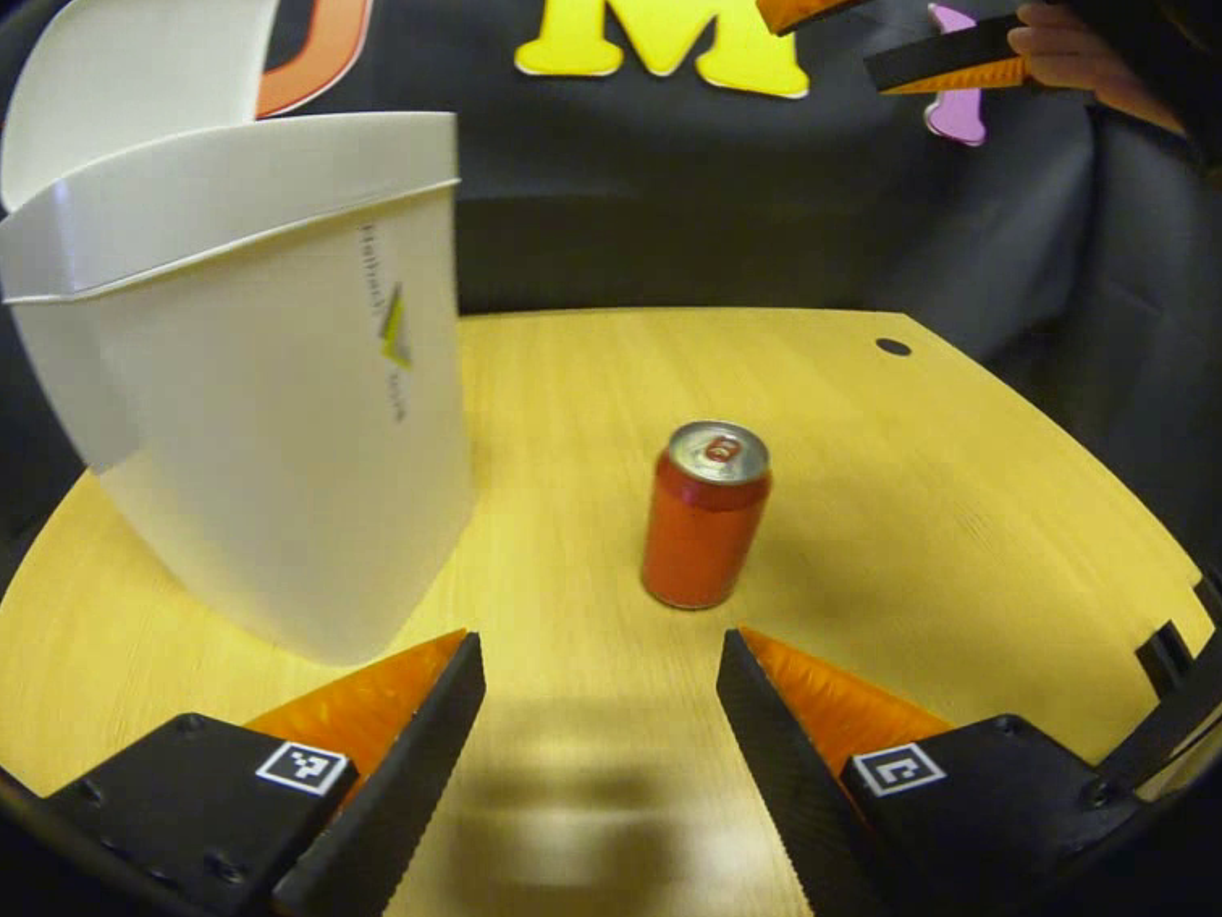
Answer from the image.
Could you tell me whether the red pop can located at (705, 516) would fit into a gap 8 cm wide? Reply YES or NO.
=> YES.
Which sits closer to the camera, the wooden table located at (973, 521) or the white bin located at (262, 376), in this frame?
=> The white bin.
